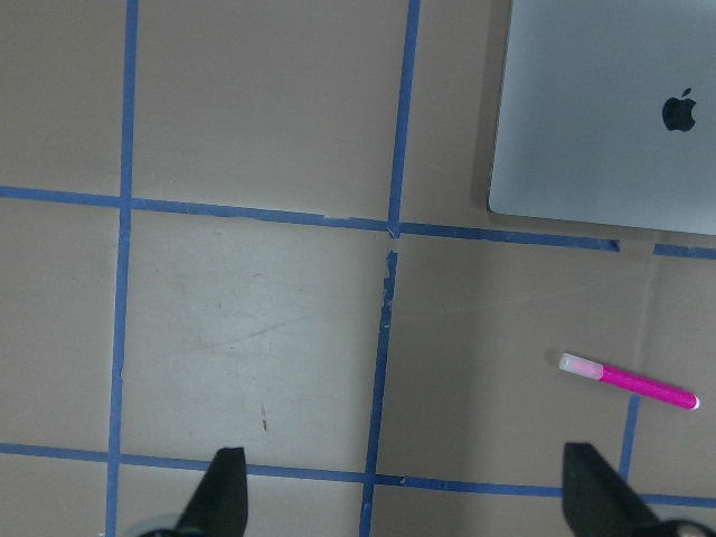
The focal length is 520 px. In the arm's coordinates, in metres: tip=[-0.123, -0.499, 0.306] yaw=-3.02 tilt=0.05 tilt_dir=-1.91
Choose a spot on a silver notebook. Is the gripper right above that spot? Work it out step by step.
Silver notebook: pixel (608, 120)
Going straight down, the gripper lands at: (369, 309)
Offset right in the image ≈ 0.210 m
Offset up in the image ≈ 0.164 m
Image right, in the arm's axes = (cos(yaw), sin(yaw)) = (cos(-3.02), sin(-3.02)) = (-0.993, -0.121)
Image up, in the arm's axes = (-sin(yaw), cos(yaw)) = (0.121, -0.993)
Move = offset right × image right + offset up × image up = 0.210 × (-0.993, -0.121) + 0.164 × (0.121, -0.993) = (-0.189, -0.188) m
Target = tip + move = (-0.123, -0.499) + (-0.189, -0.188) = (-0.312, -0.687) m
Length of the move = √((-0.189)² + (-0.188)²) = 0.267 m
Lined up (within 0.02 m)? 0.267 ≥ 0.02, so no
